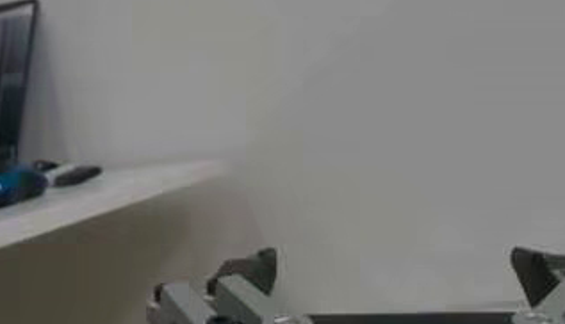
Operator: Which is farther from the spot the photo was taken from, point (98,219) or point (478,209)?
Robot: point (98,219)
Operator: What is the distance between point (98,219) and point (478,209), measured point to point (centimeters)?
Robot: Roughly 46.9 cm in a straight line.
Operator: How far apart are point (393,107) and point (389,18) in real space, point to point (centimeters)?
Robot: Best guess: 10.1 cm.
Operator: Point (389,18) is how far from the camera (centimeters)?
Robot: 64.6 cm, roughly.
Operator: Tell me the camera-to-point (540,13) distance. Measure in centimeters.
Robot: Close to 59.7 cm.
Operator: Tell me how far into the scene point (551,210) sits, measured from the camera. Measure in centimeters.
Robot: Point (551,210) sits about 62.1 cm away.
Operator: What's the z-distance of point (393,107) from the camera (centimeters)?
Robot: Point (393,107) sits about 65.7 cm away.
